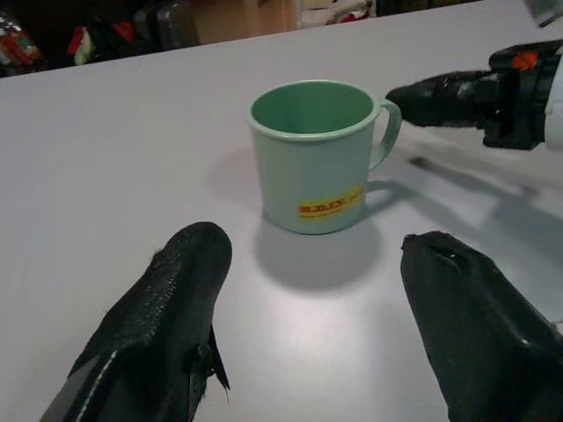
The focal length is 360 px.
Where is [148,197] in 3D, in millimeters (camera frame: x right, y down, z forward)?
(-122, -14, 325)

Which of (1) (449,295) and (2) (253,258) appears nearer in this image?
(1) (449,295)

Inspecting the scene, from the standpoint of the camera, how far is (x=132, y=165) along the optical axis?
366 mm

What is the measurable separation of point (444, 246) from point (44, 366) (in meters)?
0.238

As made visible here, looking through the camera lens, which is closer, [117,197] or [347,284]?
[347,284]

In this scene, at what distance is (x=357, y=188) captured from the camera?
25.5 cm

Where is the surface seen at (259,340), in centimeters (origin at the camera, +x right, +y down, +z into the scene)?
(-1.5, 7.6, 21.6)

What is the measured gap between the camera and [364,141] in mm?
230

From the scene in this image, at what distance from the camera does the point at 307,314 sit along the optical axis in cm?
22.6

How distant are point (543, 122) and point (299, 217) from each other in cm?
16.7

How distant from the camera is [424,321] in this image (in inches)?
3.52

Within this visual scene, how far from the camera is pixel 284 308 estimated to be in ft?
0.758

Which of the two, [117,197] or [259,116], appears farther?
[117,197]

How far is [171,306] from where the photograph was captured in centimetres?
6.5

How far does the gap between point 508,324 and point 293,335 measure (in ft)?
0.551

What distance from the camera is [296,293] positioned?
23.9 cm

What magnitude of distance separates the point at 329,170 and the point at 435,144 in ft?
0.566
